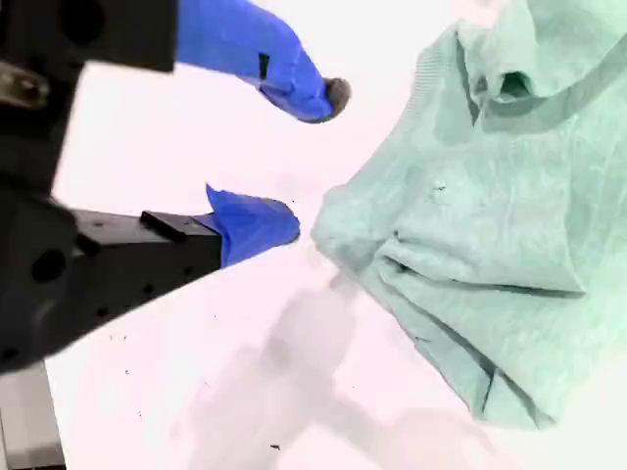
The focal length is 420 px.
the point at (321, 24) z-depth = 28.2 centimetres
more remote of the point at (107, 119) and the point at (422, 15) = The point at (107, 119)
additional distance the point at (113, 93) beyond the point at (341, 428) = 21.0 centimetres
